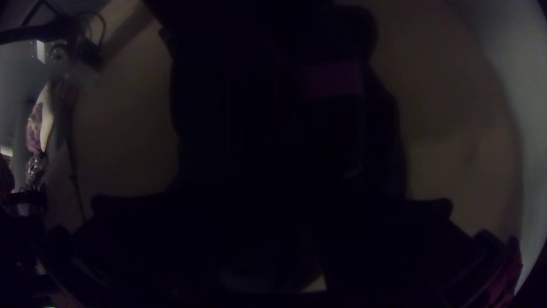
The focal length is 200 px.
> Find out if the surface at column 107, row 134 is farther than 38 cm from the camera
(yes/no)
No.
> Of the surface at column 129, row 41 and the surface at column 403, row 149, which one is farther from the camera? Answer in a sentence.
The surface at column 129, row 41 is the more distant one.
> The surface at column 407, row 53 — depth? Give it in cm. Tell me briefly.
19 cm from the camera.
